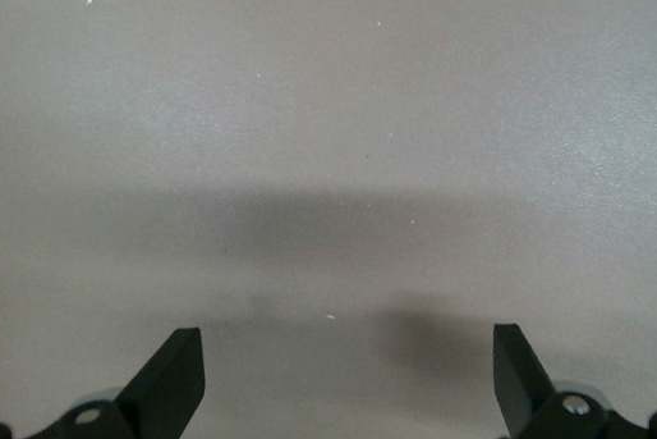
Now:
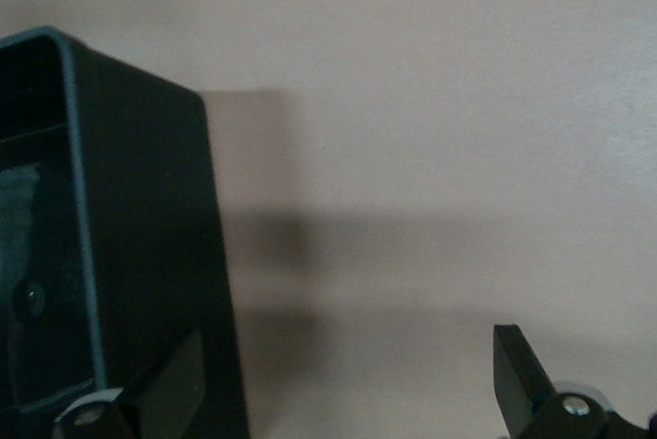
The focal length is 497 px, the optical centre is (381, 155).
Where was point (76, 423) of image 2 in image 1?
on the gripper
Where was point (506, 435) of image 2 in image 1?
on the gripper
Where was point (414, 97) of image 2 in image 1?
[35, 217]
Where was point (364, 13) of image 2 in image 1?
out of view
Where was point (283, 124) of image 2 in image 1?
out of view
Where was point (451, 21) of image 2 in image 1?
[75, 139]
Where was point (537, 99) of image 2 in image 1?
[143, 231]
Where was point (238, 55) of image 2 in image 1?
out of view
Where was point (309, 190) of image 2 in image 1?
out of view
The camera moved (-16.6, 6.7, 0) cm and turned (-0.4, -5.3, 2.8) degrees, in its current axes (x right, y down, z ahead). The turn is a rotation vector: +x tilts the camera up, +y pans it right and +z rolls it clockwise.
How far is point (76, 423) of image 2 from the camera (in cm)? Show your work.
Match in image 1: it moves with the camera, so can't triangulate
Depth: about 10.1 cm
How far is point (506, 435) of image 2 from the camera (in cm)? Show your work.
Match in image 1: it moves with the camera, so can't triangulate
Depth: about 24.0 cm
